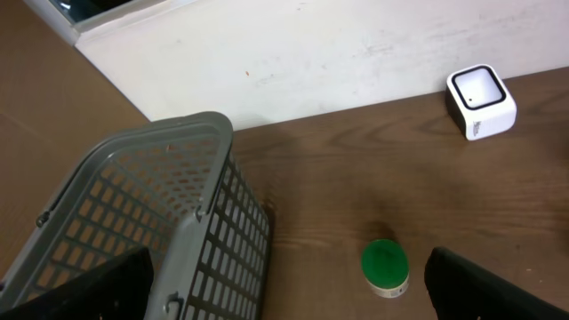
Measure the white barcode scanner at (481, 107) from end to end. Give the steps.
Physical span ≈ 13.6 cm
Opposite edges: (462, 69), (494, 133)
Span in the image = √((494 − 462)² + (133 − 69)²) = 72 px
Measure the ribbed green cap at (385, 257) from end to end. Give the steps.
Physical span ≈ 6.7 cm
Opposite edges: (385, 239), (385, 288)
Span in the image = 288 − 239 = 49 px
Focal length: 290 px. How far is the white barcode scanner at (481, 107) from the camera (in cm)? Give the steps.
Distance = focal length × physical span ÷ span in the image = 290 × 13.6 ÷ 72 = 54.8 cm
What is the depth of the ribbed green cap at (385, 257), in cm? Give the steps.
Distance = focal length × physical span ÷ span in the image = 290 × 6.7 ÷ 49 = 39.7 cm
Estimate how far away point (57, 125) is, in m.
0.590
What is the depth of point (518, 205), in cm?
46.8
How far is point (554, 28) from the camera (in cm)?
53.2
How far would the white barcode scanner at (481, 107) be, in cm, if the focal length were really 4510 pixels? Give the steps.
Distance = focal length × physical span ÷ span in the image = 4510 × 13.6 ÷ 72 = 851.9 cm
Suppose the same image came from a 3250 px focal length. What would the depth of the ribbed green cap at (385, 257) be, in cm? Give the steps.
Distance = focal length × physical span ÷ span in the image = 3250 × 6.7 ÷ 49 = 444.4 cm
